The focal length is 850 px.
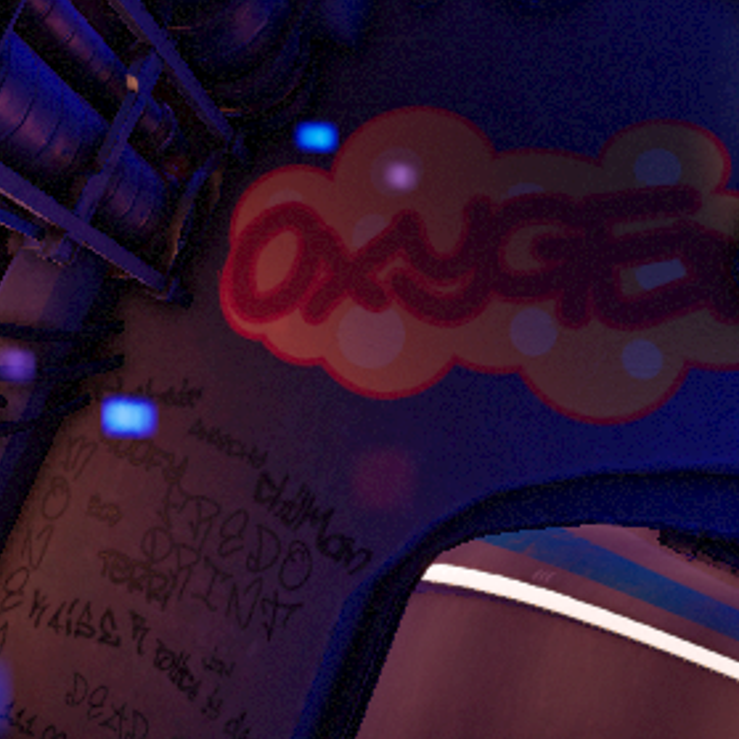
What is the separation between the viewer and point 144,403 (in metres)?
11.5

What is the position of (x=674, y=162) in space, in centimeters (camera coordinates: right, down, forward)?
(369, -264, 1097)

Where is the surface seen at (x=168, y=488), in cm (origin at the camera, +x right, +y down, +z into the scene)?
(-272, 153, 1128)

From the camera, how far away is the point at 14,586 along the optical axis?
37.4ft

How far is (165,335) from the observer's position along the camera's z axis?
11624 millimetres

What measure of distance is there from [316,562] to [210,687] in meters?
1.99

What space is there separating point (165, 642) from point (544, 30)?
9451 mm

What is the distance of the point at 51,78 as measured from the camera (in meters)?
7.66

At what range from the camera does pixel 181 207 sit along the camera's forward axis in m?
10.6

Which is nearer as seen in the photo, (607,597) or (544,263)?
(544,263)

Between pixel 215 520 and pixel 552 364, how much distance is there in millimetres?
4649

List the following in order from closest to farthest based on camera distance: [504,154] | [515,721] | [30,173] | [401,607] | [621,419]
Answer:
1. [30,173]
2. [621,419]
3. [504,154]
4. [401,607]
5. [515,721]

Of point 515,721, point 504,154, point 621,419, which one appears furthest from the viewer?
point 515,721

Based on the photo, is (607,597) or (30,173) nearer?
(30,173)

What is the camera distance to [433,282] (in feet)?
36.7

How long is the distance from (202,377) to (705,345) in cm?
618

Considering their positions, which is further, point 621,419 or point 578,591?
point 578,591

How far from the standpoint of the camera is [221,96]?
395 inches

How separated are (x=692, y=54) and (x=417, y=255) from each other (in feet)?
14.1

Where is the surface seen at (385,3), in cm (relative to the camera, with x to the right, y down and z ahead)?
(21, -534, 1191)

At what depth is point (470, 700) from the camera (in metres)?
27.5

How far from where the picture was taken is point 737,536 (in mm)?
12692

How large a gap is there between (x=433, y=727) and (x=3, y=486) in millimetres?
18357
